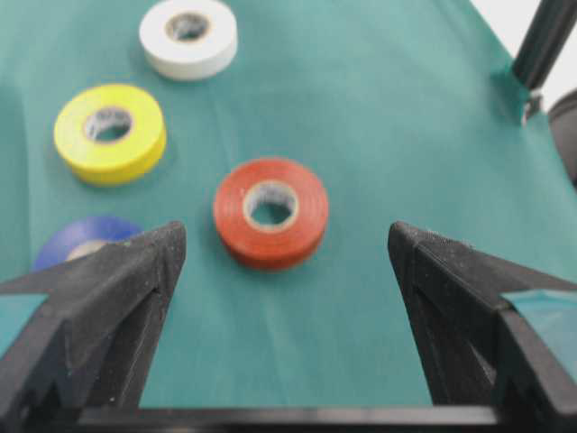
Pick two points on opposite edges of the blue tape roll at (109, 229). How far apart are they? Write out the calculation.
Actual size ~ 5.5 cm
Opposite edges: (39, 252), (126, 221)
Apparent size = sqrt((126 - 39)**2 + (252 - 221)**2) = 92 px
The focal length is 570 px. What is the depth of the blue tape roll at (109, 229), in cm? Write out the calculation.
Depth = focal length * actual size / apparent size = 570 * 5.5 / 92 = 34.1 cm
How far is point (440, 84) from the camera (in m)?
0.452
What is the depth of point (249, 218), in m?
0.365
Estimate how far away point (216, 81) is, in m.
0.451
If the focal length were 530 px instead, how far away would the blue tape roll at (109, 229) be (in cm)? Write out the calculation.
Depth = focal length * actual size / apparent size = 530 * 5.5 / 92 = 31.7 cm
